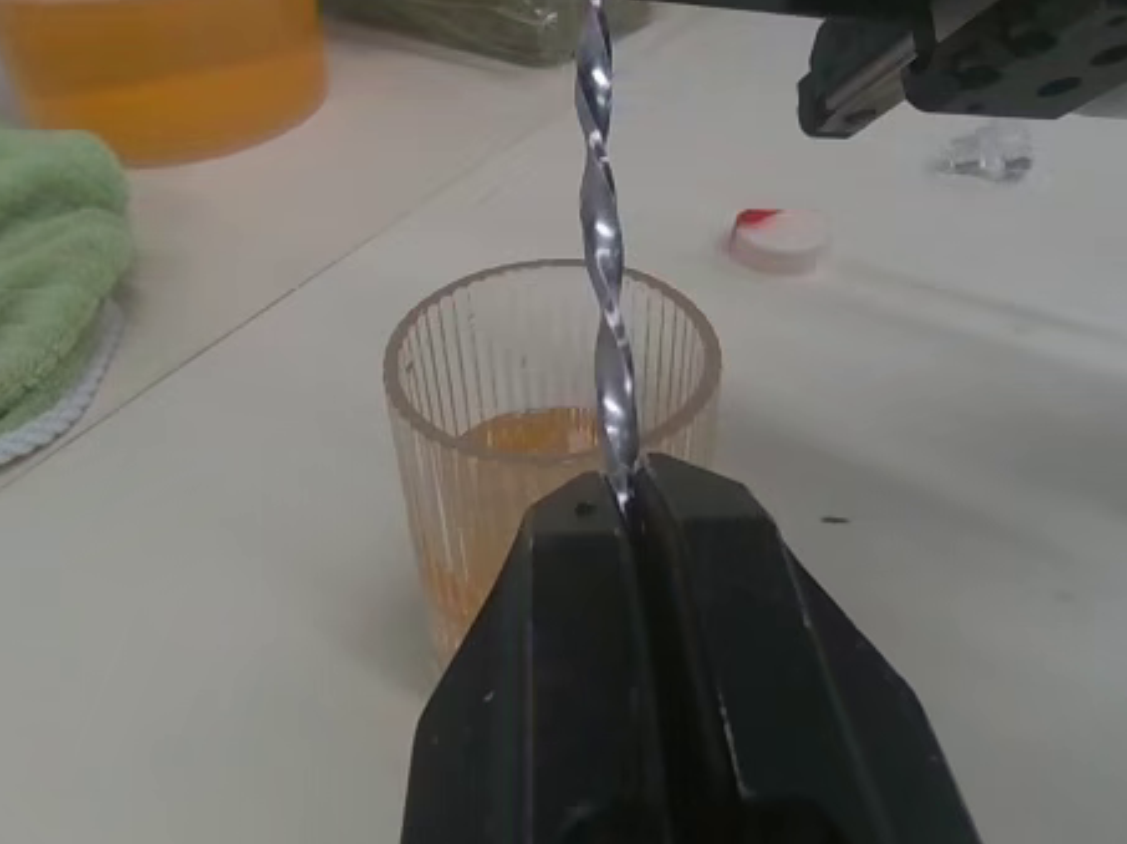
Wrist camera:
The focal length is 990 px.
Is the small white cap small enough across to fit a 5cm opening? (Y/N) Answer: Y
